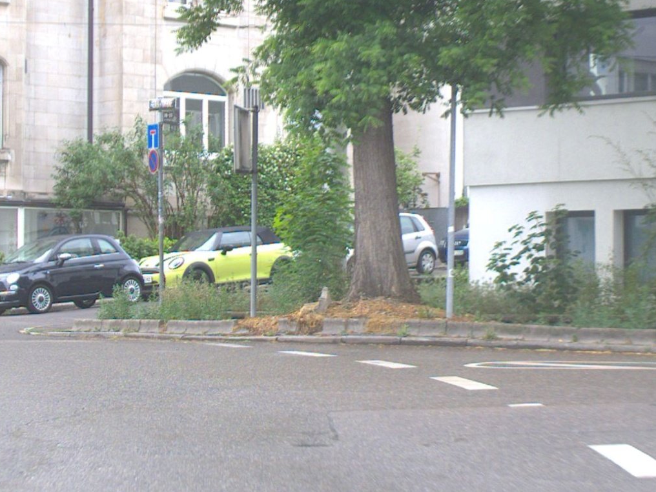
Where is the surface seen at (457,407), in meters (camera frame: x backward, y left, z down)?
(-16.56, -0.96, 1.20)

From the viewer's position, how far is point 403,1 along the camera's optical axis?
27728 mm

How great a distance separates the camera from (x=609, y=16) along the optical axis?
27862 millimetres

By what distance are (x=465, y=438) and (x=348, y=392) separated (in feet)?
12.5

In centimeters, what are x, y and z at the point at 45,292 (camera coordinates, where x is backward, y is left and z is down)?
(-4203, 538, 89)

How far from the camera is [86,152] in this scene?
50.2 m

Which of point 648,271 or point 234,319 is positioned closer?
point 234,319

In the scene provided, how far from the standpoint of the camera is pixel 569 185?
3665 cm

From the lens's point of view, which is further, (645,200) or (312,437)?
(645,200)

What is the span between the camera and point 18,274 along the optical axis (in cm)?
4227

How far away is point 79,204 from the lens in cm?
5007

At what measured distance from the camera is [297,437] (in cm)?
1470

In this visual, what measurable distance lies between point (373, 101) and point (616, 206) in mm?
10363

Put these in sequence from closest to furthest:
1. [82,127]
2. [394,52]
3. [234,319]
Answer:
[394,52]
[234,319]
[82,127]

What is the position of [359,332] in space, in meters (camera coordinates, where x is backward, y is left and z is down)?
(-27.53, -0.39, 1.06)

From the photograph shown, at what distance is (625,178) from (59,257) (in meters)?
11.9

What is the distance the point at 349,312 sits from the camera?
92.3 feet

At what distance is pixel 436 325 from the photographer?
27355mm

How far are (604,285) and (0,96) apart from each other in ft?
86.3

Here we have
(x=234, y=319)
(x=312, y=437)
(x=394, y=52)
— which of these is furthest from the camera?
(x=234, y=319)

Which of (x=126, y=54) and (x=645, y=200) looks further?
(x=126, y=54)

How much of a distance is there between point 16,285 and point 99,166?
758 centimetres

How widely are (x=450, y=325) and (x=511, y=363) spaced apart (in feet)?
18.8
